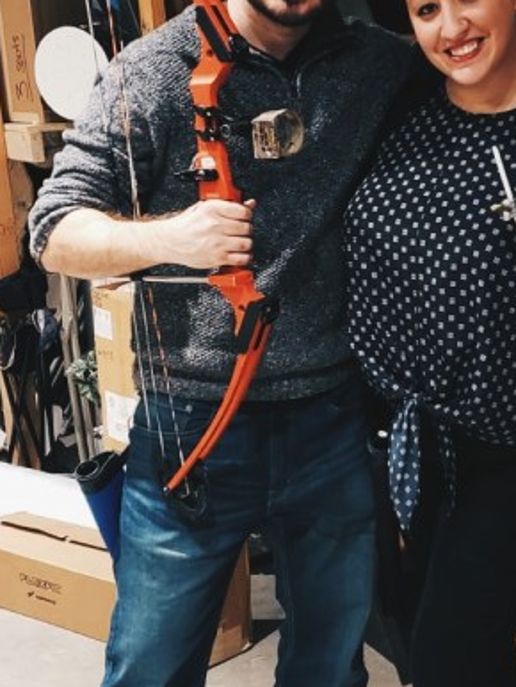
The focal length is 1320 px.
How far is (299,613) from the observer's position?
6.64ft

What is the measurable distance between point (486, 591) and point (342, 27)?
0.79 m

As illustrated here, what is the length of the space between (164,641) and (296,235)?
603 mm

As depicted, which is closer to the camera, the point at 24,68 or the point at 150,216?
the point at 150,216

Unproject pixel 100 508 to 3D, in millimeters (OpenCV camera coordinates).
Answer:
(-252, 265, 2162)

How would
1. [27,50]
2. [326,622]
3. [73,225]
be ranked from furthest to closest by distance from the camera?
[27,50] > [326,622] > [73,225]

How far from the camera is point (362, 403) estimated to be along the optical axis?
193 cm

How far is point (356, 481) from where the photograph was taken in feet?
6.39

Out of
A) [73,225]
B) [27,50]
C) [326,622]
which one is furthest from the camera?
[27,50]

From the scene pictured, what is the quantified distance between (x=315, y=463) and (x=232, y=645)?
3.64 ft

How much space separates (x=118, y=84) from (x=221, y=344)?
37 cm

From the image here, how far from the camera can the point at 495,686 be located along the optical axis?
71.6 inches

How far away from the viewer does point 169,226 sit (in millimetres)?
1598

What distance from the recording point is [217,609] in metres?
1.95

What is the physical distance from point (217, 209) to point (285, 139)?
0.14 meters

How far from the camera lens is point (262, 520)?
1.95 m

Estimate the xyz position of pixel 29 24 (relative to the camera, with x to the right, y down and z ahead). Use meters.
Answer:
(-0.59, -0.83, 3.50)

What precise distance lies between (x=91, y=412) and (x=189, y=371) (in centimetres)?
187

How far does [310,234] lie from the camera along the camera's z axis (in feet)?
5.86

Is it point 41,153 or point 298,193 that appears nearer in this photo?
point 298,193

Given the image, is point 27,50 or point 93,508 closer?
point 93,508

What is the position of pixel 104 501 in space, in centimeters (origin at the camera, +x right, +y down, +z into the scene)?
(-25, 25, 216)

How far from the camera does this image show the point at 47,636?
3035mm
